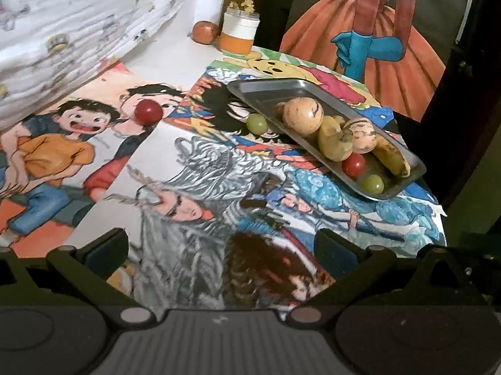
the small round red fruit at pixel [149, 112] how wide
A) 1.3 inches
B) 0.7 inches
A
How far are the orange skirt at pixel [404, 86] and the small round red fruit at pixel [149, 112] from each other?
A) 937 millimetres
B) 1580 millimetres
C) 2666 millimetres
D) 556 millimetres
A
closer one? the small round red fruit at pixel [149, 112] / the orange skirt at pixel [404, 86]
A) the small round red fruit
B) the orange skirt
A
